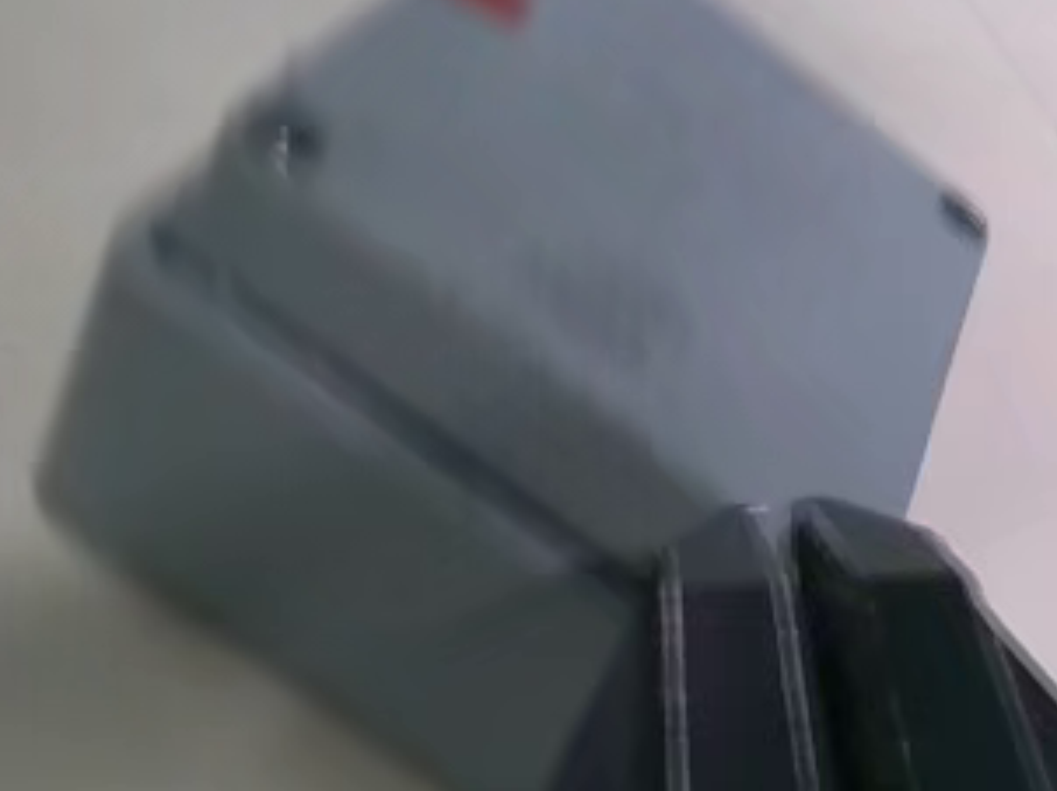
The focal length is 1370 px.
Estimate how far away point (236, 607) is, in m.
0.138
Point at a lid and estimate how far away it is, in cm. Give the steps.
Location: (586, 243)
Edge pixels: (343, 30), (907, 490)
Size in pixels = √((907 − 343)² + (490 − 30)²) = 728 px
Actual size ≈ 6.7 cm
Distance = focal length × actual size / size in pixels = 1370 × 6.7 / 728 = 12.6 cm
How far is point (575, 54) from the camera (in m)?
0.143
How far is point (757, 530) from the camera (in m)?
0.098
